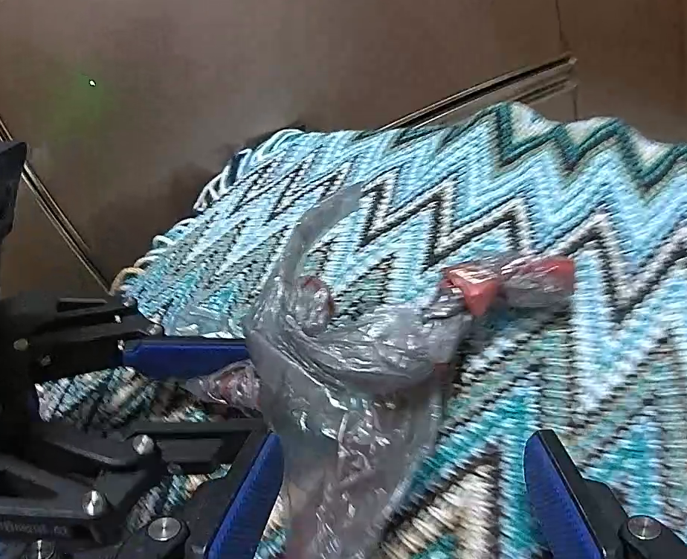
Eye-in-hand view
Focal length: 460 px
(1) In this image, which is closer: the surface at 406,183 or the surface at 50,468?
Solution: the surface at 50,468
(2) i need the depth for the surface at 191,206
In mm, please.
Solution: 399 mm
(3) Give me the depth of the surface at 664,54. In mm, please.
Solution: 519 mm
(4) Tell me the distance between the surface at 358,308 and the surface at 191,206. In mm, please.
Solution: 257 mm
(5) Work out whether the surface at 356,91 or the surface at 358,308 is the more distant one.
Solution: the surface at 356,91
